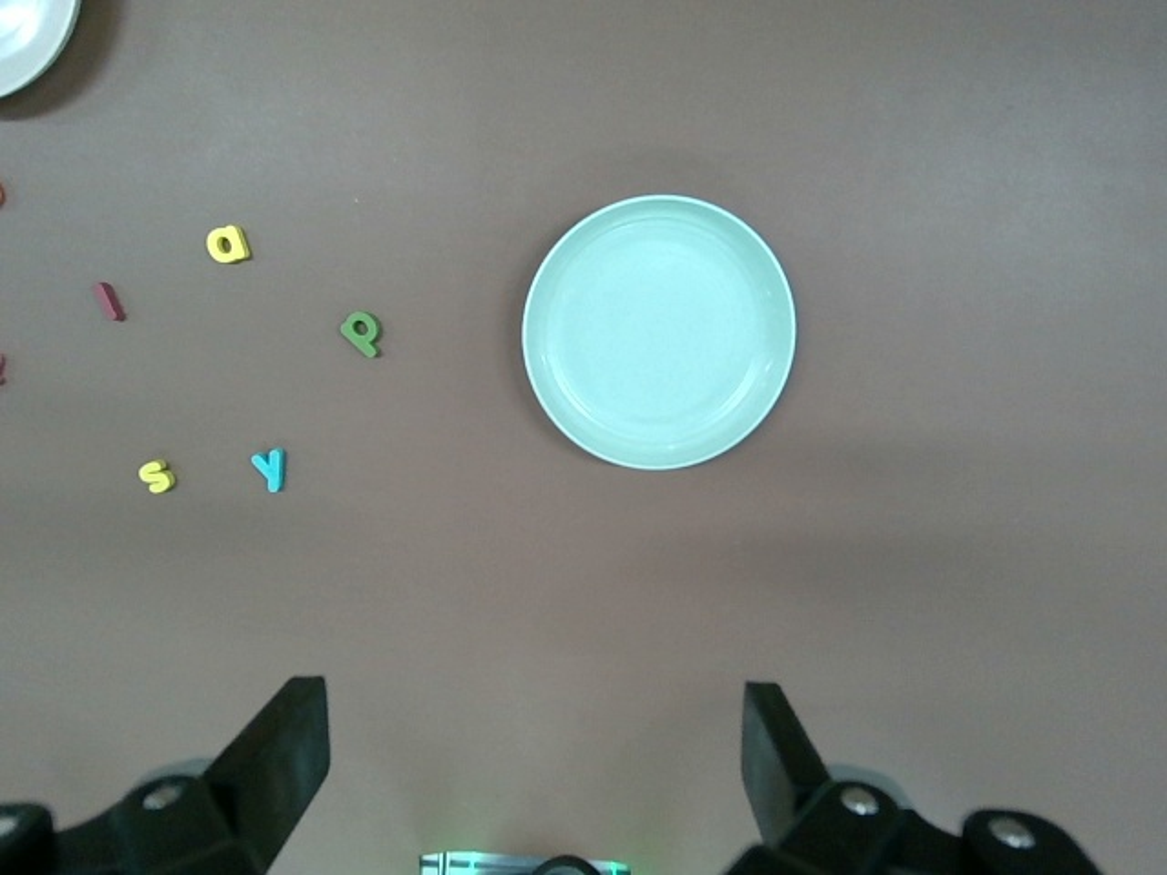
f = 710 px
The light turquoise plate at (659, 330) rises two centimetres from the table.
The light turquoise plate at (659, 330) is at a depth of fifty-three centimetres.
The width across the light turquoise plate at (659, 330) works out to twenty centimetres.
